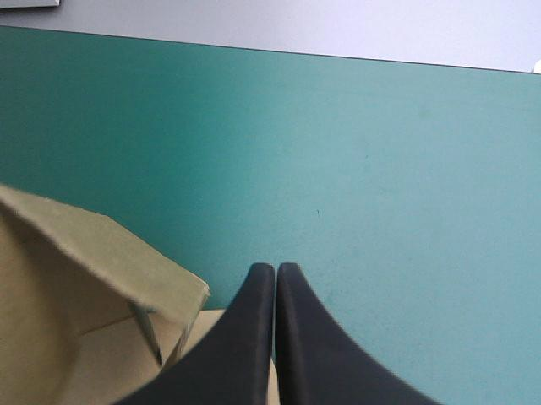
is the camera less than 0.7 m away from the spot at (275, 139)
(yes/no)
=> Yes.
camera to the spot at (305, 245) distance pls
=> About 44.8 cm from the camera.
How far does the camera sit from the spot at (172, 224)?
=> Maybe 46.9 cm.
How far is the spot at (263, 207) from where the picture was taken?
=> The depth is 46.9 cm.
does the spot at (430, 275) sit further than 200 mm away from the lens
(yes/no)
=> Yes.
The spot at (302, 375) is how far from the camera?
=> Its depth is about 6.8 cm.
